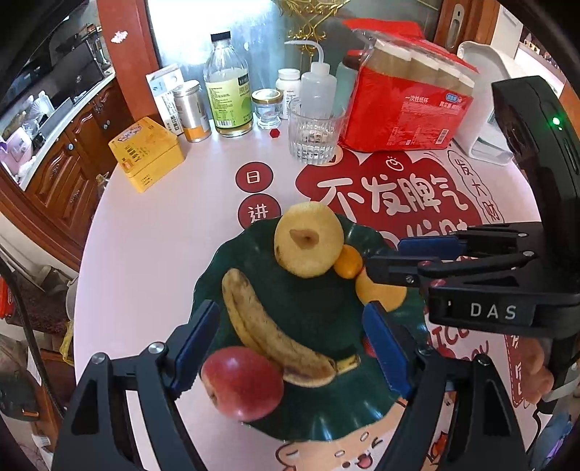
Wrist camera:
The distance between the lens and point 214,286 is 0.21 meters.
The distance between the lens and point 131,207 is 0.29 meters.
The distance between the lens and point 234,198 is 0.30 meters.
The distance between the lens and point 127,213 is 0.29 meters.
